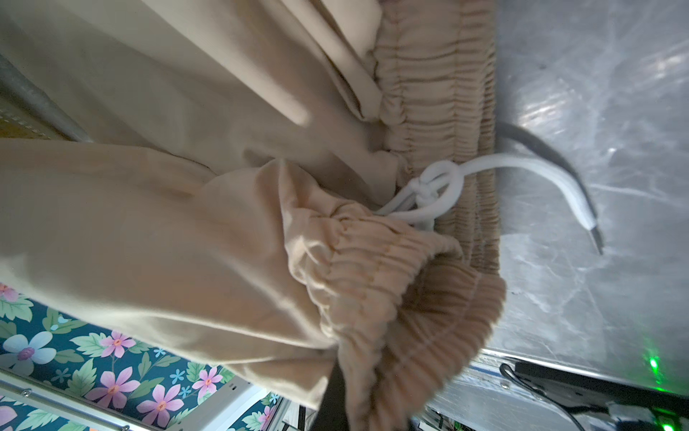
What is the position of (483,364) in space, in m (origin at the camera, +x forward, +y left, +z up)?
(0.298, -0.152, -0.180)

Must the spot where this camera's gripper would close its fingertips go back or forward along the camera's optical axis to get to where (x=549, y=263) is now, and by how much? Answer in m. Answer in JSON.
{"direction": "forward", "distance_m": 0.046}

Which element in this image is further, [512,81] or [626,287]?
[626,287]

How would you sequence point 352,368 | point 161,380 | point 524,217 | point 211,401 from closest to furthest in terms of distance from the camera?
point 352,368 → point 524,217 → point 211,401 → point 161,380

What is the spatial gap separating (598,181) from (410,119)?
80mm

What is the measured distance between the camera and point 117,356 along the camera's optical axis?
62.9cm

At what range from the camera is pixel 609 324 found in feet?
0.509

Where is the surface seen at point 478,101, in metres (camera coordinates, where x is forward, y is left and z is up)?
(0.089, -0.043, 0.037)

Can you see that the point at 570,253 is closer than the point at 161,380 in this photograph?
Yes

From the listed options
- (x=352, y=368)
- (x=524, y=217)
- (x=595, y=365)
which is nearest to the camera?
(x=352, y=368)

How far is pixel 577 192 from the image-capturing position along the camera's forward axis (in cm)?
10.4

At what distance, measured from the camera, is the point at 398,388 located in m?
0.066

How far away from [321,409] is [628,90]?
0.411 ft

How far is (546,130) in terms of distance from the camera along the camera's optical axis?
0.304 feet

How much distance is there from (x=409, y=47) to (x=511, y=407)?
488 mm

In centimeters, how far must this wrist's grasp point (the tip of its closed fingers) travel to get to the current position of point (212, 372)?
91.3

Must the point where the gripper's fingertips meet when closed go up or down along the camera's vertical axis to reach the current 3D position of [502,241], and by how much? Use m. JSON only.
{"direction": "up", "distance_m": 0.032}

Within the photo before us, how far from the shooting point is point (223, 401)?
1.448 feet

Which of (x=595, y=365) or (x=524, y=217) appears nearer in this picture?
(x=524, y=217)

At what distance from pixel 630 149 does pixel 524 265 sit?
8.3 cm

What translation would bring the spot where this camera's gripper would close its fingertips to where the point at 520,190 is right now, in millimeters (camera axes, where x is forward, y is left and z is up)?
(21, -77, 58)

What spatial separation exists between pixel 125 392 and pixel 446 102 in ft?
3.180

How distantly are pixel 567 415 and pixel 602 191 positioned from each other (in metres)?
0.254

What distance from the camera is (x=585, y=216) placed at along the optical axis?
0.363 feet

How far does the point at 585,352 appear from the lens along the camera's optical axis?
0.190 m

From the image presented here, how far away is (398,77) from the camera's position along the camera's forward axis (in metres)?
0.088

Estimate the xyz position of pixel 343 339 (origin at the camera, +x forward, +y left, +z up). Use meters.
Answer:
(0.066, 0.005, -0.034)
